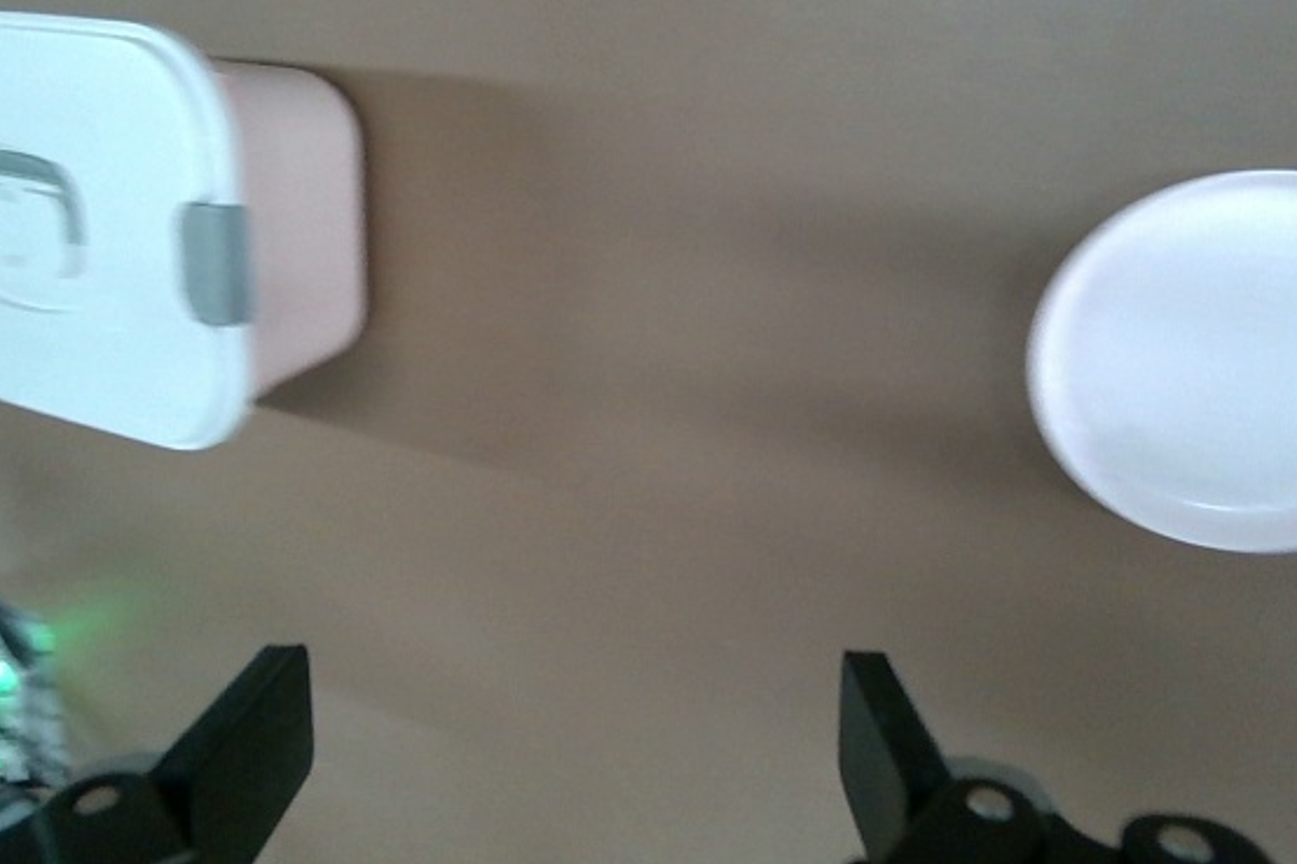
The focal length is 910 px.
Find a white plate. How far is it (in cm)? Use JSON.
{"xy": [1209, 340], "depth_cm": 43.9}
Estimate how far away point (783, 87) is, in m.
0.493
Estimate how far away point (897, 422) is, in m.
0.514
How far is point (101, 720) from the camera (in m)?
0.906
